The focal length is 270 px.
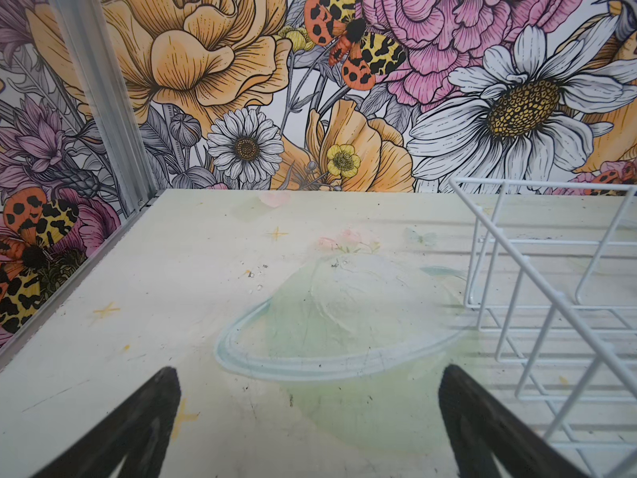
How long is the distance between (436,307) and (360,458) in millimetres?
150

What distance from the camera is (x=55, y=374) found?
0.206m

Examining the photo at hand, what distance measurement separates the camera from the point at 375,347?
0.237 metres

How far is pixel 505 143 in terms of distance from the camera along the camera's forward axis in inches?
18.04

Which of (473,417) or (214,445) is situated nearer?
(473,417)

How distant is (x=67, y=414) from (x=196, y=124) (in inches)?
14.89

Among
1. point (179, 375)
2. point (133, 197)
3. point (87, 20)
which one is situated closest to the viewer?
point (179, 375)

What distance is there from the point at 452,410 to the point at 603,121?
59.1 cm

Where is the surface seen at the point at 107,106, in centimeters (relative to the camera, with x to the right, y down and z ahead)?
(-31.2, -18.3, 38.2)

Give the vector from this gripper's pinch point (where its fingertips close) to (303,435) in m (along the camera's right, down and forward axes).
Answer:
(-0.007, 0.076, 0.089)

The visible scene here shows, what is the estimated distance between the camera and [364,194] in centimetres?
46.1

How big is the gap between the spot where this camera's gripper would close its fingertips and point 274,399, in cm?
12.6

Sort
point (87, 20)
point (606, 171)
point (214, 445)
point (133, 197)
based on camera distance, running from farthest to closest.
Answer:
point (606, 171) > point (133, 197) > point (87, 20) > point (214, 445)

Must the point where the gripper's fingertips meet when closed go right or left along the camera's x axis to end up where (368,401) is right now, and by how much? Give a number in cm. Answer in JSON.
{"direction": "right", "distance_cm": 4.0}

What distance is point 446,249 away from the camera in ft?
1.149

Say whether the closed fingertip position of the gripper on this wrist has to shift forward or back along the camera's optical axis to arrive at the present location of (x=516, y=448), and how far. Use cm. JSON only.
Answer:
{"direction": "back", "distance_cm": 2.9}

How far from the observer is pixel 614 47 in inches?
15.25

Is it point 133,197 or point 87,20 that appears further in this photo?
point 133,197

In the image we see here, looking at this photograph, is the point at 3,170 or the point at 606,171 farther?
the point at 606,171

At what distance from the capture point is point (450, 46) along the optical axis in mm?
381

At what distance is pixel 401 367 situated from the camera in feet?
0.737

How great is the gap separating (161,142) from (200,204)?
131 mm

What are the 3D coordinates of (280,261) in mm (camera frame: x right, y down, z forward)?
(-46, 25, 319)

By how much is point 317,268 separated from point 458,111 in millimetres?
337

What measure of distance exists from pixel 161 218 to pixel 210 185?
128mm

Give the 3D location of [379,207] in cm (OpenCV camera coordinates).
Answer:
(9.5, -4.7, 42.7)

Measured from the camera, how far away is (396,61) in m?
0.388
